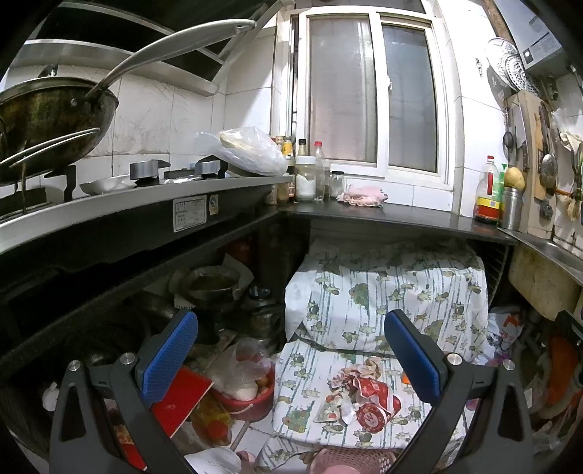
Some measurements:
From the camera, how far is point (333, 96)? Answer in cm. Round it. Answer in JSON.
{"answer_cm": 92}
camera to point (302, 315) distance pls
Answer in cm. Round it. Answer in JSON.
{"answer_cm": 67}
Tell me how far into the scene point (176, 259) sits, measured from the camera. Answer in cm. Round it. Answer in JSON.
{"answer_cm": 27}
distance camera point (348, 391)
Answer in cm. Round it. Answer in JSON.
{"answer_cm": 51}
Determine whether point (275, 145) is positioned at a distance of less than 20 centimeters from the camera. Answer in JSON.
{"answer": false}
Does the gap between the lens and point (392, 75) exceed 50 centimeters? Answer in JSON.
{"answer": true}
